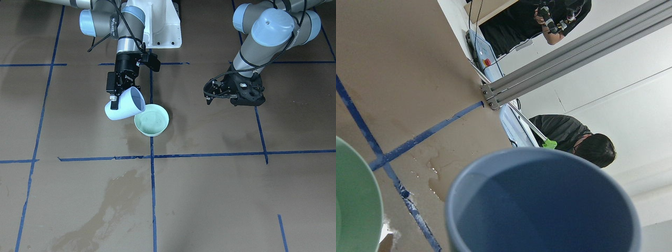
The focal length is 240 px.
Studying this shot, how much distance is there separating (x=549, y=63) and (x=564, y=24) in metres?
0.97

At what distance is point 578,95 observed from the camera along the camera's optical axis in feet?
7.91

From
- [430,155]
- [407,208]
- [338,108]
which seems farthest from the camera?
[430,155]

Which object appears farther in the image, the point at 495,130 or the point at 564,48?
the point at 495,130

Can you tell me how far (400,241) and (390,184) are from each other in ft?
0.19

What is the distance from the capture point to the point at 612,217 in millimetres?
146

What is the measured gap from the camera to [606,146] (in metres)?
1.35

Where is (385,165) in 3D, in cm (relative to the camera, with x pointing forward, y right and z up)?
(26.5, -13.1, -4.4)

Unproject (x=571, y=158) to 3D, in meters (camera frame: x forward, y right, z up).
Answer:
(0.162, 0.045, -0.022)

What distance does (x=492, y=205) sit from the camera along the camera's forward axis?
0.545ft

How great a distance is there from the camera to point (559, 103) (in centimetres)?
247.0

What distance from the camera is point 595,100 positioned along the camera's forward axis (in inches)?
93.79

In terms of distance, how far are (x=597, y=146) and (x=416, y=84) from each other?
3.892 ft

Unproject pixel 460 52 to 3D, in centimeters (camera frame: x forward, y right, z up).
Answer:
(60.5, -10.8, 18.2)

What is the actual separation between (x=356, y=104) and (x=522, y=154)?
20.3 centimetres

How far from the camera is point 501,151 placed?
165mm

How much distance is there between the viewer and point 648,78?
2.23 m

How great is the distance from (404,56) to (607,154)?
4.049 feet

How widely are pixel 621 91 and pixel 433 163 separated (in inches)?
92.21

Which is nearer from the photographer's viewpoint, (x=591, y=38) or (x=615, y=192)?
(x=615, y=192)

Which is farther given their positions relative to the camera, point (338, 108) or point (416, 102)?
point (416, 102)

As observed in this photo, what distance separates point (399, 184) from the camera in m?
0.27

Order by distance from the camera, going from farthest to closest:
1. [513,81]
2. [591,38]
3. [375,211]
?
[513,81], [591,38], [375,211]
